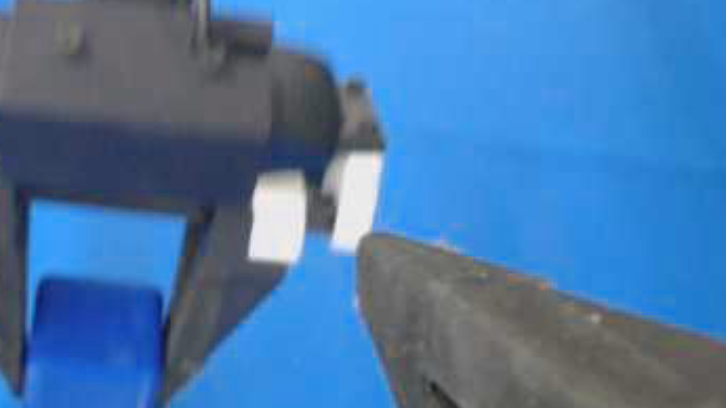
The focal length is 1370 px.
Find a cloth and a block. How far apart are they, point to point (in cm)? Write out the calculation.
Cloth: pixel (552, 64), depth ≈ 63.3 cm
Block: pixel (91, 358), depth ≈ 38.2 cm
Difference in the image plane ≈ 22.8 cm
Depth difference = 63.3 − 38.2 = 25.1 cm
Total distance = √(difference in the image plane² + depth difference²) = √(22.8² + 25.1²) = 33.9 cm
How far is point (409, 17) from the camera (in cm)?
64.2
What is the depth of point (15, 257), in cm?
33.6
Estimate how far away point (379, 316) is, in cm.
15.1
